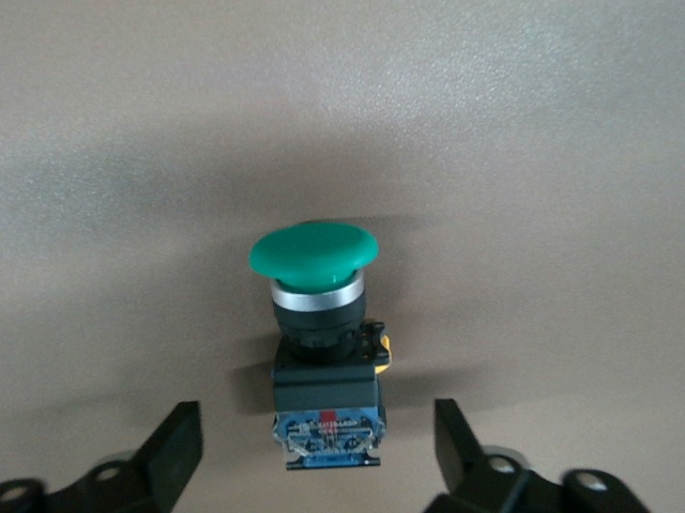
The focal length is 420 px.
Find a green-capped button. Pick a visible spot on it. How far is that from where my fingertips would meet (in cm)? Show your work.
Where the fingertips would meet: pixel (317, 408), depth ~ 16.4 cm
Green-capped button: pixel (313, 257), depth ~ 11.9 cm
Forward = object depth - fingertip depth = 11.9 - 16.4 = -4.5 cm
Right of the fingertips ~ 0.2 cm
Down from the fingertips ~ -6.0 cm
Total distance = sqrt(forward**2 + right**2 + down**2) = sqrt((-4.5)**2 + 0.2**2 + (-6.0)**2) = 7.5 cm
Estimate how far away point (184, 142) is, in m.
0.14
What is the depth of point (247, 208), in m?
0.14
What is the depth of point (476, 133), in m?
0.14
